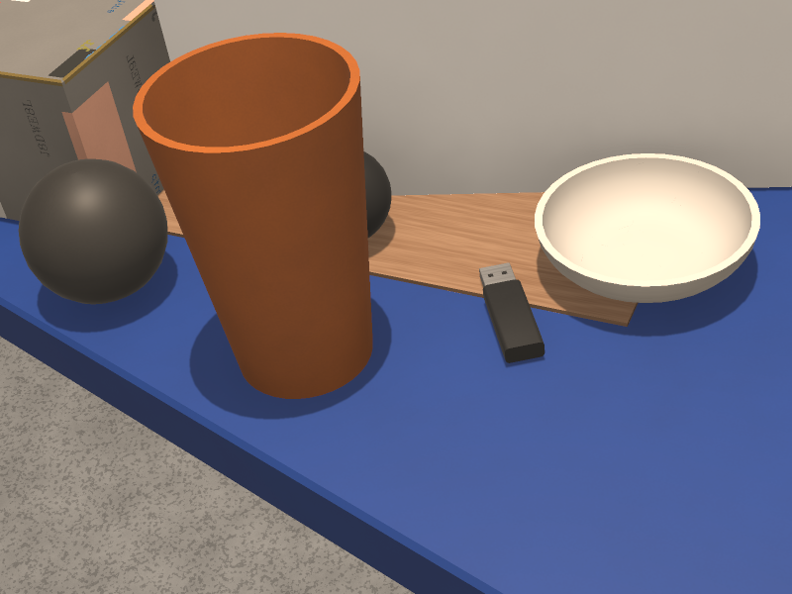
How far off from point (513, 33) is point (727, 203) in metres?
0.104

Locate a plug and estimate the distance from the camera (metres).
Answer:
[511,314], 0.435 metres

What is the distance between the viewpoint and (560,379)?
0.419 m

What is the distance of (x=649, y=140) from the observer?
47.9 centimetres

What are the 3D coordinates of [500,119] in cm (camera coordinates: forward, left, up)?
(48.1, -4.2, 7.1)

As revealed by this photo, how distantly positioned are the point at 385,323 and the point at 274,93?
97mm

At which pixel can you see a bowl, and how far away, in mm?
(646, 227), 469 mm

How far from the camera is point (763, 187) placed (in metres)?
0.489

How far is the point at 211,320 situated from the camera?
46.6cm

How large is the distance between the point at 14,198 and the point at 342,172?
8.31 inches

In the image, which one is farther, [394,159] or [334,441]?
[394,159]

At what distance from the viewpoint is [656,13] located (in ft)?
1.453

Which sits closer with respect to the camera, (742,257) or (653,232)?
(742,257)

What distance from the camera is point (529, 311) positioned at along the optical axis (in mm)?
435

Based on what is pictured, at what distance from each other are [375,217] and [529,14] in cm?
9.7

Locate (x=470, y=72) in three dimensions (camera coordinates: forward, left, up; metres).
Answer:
(0.469, -0.029, 0.087)

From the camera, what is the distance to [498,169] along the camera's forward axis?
497 mm

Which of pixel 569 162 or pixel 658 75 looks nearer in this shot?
pixel 658 75

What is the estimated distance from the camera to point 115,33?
487mm
